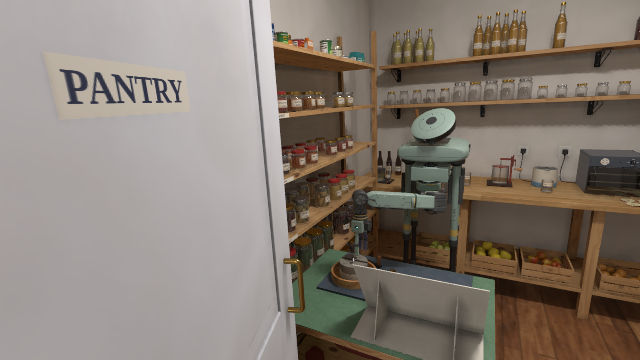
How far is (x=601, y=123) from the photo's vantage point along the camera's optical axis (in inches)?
93.24

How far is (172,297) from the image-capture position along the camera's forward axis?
1.374 ft

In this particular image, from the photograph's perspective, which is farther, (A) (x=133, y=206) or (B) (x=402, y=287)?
(B) (x=402, y=287)

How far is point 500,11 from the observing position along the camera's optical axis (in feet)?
8.183

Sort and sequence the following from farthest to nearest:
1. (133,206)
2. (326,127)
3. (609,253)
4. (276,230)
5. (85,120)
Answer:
1. (609,253)
2. (326,127)
3. (276,230)
4. (133,206)
5. (85,120)

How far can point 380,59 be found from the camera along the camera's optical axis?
300.7 cm

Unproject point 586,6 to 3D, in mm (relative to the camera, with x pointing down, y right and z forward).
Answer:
(-1237, 1900, 2258)

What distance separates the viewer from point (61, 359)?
10.69 inches

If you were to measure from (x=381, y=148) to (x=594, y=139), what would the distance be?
1669 mm

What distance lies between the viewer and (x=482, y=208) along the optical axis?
289.4 centimetres

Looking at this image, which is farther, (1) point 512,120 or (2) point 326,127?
(1) point 512,120

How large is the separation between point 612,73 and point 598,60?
0.436 ft

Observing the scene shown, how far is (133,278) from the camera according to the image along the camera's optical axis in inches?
13.86

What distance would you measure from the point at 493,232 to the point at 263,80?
9.324ft

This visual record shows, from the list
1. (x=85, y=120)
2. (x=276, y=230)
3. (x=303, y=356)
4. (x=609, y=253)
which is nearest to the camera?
(x=85, y=120)

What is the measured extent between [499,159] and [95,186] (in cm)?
301.3

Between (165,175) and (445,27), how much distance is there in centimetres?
291.8

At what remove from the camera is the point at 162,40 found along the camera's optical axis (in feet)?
1.322

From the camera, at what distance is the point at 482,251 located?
2688mm

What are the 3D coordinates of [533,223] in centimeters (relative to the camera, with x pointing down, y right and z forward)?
(37.5, 184.1, 273.1)

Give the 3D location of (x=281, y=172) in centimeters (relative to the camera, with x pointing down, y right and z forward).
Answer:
(-2.1, -10.8, 89.1)

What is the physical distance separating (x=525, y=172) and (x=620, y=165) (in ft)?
2.075

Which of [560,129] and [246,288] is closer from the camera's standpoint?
[246,288]
